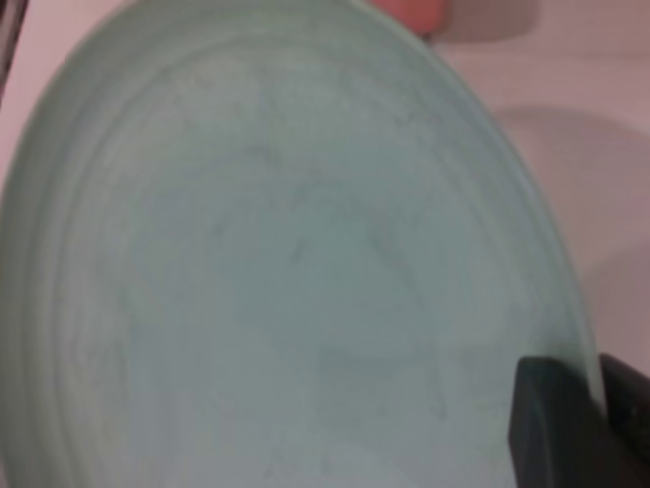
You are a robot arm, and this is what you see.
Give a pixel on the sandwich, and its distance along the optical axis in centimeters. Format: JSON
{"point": null, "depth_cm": null}

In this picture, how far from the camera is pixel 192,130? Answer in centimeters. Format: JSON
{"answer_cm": 18.0}

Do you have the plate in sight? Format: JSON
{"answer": true}

